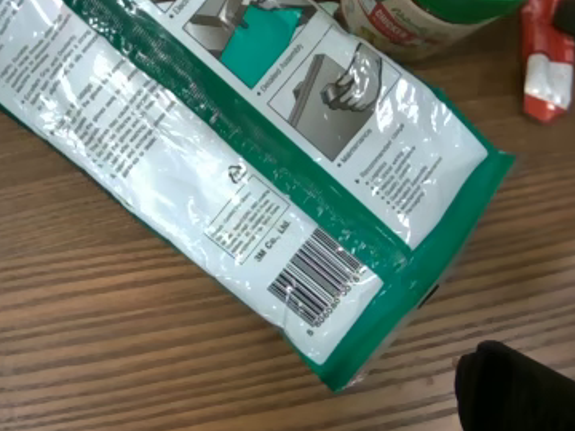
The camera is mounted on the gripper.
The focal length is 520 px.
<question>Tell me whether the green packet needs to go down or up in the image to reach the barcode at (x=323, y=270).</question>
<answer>down</answer>
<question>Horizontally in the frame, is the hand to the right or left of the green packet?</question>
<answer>left</answer>
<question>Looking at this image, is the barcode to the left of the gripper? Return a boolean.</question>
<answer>false</answer>
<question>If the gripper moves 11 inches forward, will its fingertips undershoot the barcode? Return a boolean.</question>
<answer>false</answer>
